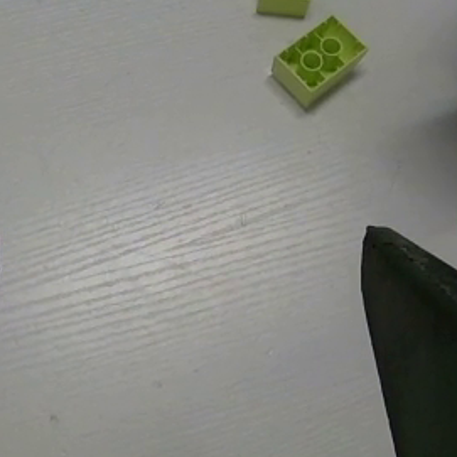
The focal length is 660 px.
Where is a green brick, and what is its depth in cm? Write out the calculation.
Pixel: (326, 54)
Edge pixels: (287, 90), (348, 29)
Size in the image = √((348 − 287)² + (90 − 29)²) = 86 px
Actual size ≈ 5.3 cm
Distance = focal length × actual size ÷ size in the image = 660 × 5.3 ÷ 86 = 40.7 cm
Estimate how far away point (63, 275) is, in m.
0.358
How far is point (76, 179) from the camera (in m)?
0.378
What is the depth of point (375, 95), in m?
0.406
